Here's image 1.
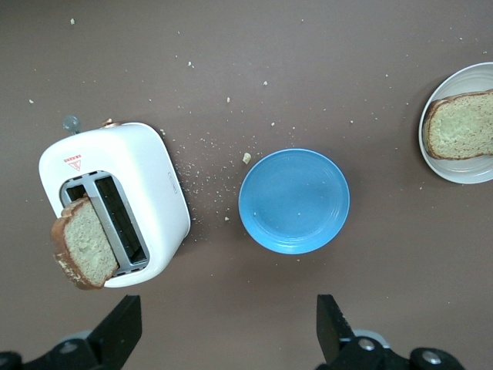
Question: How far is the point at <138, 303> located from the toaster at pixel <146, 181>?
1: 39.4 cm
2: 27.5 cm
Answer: 2

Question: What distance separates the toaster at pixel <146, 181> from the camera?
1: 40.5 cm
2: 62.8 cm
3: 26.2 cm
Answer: 1

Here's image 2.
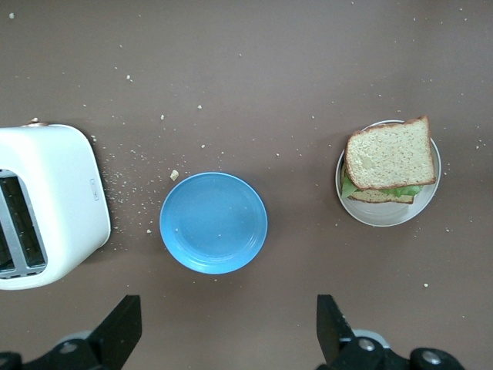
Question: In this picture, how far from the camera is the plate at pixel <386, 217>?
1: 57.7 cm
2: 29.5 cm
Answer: 1

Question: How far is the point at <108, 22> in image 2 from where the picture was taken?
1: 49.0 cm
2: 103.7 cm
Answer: 1

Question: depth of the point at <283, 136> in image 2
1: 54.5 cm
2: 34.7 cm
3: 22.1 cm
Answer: 1

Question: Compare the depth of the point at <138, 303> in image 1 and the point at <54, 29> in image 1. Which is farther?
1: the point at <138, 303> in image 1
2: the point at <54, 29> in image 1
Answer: 2

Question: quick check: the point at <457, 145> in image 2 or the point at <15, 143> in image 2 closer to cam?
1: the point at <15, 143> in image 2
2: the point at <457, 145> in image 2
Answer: 1

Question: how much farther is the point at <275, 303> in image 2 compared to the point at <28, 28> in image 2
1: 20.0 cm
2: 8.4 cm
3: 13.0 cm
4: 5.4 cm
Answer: 3

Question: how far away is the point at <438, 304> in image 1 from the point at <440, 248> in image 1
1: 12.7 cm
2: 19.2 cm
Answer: 1

